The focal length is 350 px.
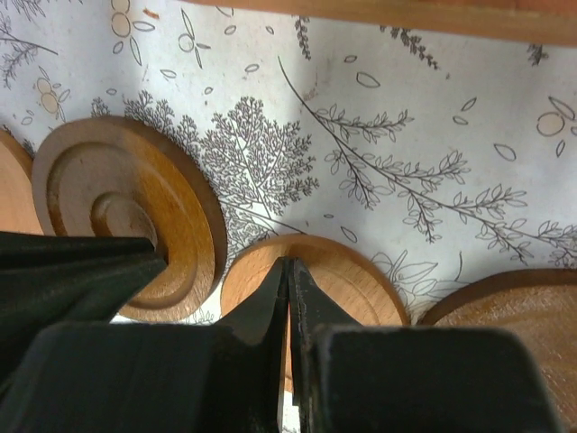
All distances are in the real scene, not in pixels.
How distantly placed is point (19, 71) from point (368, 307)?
19.9 centimetres

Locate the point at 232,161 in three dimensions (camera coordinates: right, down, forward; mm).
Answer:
(-25, -25, 151)

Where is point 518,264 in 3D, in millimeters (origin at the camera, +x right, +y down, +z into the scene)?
(83, 16, 127)

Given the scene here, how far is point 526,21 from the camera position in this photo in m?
0.100

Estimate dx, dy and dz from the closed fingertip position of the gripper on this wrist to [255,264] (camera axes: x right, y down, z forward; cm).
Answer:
(-1.6, 0.1, 1.0)

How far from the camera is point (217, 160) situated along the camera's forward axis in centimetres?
15.3

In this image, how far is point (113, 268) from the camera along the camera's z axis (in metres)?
0.145

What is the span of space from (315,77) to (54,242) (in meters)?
0.119

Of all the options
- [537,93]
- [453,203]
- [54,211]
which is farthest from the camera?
[54,211]

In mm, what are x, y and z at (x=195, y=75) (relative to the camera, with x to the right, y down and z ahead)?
(-39, -58, 141)

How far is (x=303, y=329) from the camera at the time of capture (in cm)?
7.6

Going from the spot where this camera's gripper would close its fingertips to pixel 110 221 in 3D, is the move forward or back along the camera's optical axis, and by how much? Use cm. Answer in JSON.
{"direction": "forward", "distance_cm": 3.0}

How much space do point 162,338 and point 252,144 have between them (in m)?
0.119

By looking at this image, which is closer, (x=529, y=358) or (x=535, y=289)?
(x=529, y=358)

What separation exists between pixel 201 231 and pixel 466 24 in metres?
0.123

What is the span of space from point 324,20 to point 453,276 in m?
0.105

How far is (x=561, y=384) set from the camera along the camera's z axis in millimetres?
132

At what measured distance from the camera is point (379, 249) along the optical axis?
0.143 m

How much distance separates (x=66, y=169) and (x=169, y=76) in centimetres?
7.3

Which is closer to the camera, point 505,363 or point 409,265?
point 505,363

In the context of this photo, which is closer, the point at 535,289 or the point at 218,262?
the point at 535,289

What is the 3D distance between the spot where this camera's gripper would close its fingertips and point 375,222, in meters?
0.039

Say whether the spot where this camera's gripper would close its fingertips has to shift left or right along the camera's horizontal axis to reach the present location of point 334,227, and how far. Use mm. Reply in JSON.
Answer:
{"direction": "right", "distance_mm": 18}

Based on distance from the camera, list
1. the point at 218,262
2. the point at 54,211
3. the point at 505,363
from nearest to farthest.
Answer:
the point at 505,363 < the point at 218,262 < the point at 54,211

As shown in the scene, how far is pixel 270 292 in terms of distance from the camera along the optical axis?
0.329ft

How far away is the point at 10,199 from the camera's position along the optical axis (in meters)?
0.201

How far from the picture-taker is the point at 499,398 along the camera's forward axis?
0.029 m
